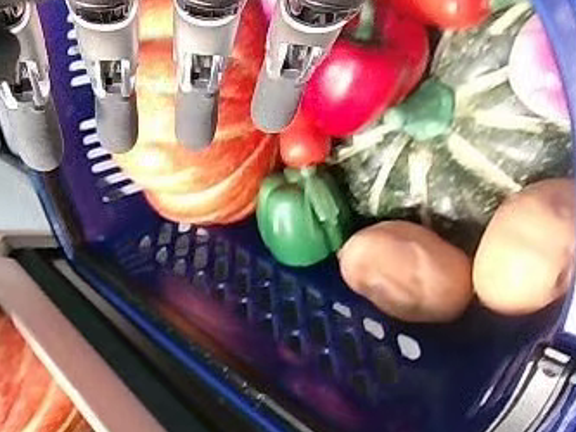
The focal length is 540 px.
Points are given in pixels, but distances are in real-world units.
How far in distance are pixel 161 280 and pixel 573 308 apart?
0.343 m

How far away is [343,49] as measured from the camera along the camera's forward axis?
1.295 ft

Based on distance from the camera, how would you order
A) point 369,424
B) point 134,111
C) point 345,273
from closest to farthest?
point 134,111 → point 369,424 → point 345,273

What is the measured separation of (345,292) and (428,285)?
67 millimetres

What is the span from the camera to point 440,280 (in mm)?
448

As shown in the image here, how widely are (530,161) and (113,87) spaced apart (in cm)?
34.2

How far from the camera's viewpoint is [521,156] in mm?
431

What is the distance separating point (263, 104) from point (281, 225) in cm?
30.3

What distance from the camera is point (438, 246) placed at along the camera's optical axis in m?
0.455

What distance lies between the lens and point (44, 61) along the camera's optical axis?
0.434 feet

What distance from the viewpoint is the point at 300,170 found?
0.481m

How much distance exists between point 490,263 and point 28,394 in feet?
1.161

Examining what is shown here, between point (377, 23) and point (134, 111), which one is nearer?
point (134, 111)

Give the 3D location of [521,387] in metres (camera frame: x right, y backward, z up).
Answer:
(0.097, -0.260, -0.075)

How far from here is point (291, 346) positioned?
0.435m

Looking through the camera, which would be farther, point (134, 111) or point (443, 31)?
point (443, 31)

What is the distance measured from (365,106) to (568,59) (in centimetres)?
19.3

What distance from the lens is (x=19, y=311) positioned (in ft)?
1.377

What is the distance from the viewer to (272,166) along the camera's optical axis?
49.8 centimetres

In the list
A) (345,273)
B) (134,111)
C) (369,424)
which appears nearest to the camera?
(134,111)

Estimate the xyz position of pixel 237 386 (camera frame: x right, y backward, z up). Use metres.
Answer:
(-0.036, -0.399, -0.126)

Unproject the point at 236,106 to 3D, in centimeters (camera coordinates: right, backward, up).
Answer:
(-4.3, -45.3, 8.8)
